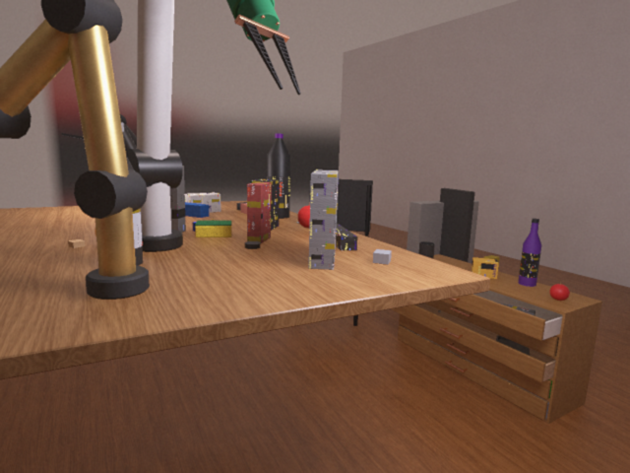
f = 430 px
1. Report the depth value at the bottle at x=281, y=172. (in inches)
61.7
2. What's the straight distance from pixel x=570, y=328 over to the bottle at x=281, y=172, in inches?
49.4
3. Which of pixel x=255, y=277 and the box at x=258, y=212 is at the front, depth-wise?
pixel x=255, y=277
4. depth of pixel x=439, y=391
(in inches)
74.7
